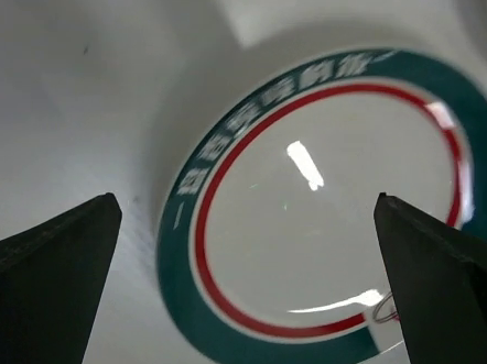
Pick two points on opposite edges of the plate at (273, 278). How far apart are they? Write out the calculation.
Actual size ~ 19.5 cm
Edge pixels: (201, 351), (452, 68)
Size in pixels = sqrt((452 - 201)**2 + (351 - 68)**2) = 378 px
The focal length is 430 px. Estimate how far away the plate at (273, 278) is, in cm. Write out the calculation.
Depth = focal length * actual size / size in pixels = 430 * 19.5 / 378 = 22.2 cm
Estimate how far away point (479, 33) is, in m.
0.223
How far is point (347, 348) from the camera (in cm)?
26.7
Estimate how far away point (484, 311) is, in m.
0.076
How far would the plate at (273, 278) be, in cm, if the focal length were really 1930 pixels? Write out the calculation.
Depth = focal length * actual size / size in pixels = 1930 * 19.5 / 378 = 99.6 cm
